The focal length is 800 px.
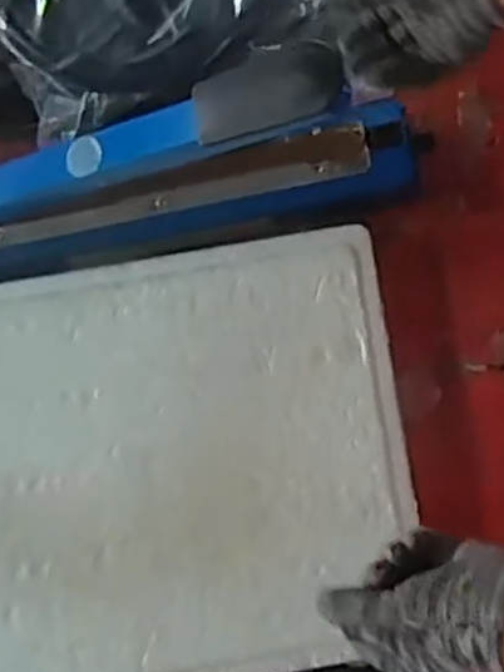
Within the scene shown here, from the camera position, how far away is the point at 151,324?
0.607 meters

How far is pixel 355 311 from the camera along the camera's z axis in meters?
0.580

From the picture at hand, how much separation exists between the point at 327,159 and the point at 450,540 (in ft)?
0.861

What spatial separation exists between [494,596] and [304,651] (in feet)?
0.625

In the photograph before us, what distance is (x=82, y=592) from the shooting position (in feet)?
1.993

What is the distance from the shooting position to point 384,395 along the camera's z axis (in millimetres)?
581

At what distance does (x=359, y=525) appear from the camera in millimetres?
575

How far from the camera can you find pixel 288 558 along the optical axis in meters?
0.585

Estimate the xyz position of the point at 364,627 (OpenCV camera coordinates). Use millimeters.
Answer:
(65, 153, 476)

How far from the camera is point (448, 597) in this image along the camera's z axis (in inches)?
17.83

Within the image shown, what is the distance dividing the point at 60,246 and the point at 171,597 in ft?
0.834

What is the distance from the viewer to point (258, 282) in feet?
1.944

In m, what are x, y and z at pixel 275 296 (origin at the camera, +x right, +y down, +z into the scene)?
(0.018, -0.031, 0.590)

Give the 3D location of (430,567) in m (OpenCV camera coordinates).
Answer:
(0.104, 0.128, 0.485)

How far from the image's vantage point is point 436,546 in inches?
19.41

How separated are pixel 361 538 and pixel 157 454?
15.0 centimetres

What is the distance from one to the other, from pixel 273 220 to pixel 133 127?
17.1 centimetres

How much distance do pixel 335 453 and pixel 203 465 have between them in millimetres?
90
